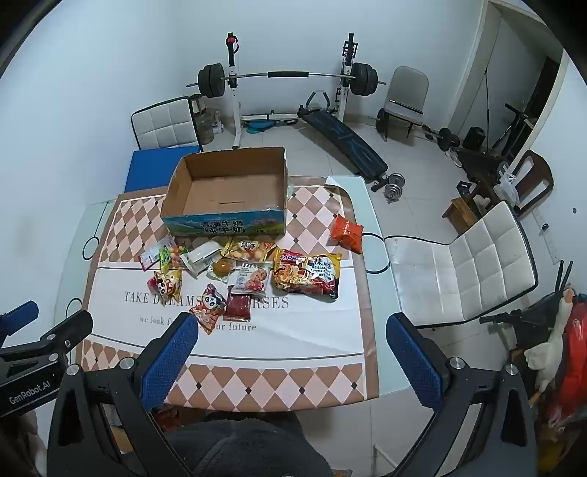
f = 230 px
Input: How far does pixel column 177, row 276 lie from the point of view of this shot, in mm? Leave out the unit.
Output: 523
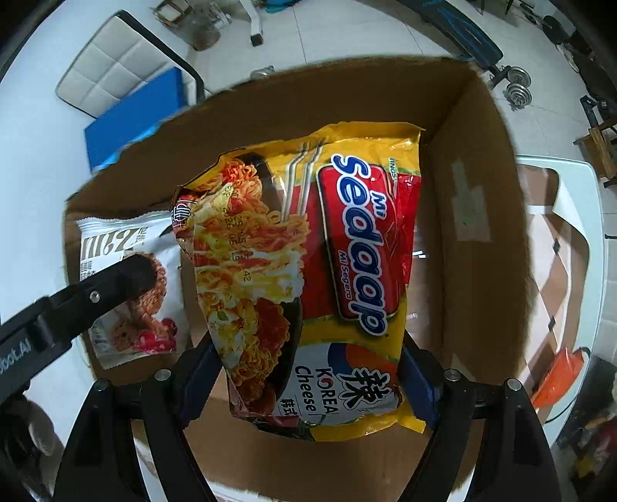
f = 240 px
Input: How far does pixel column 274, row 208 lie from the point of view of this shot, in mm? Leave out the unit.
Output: 89
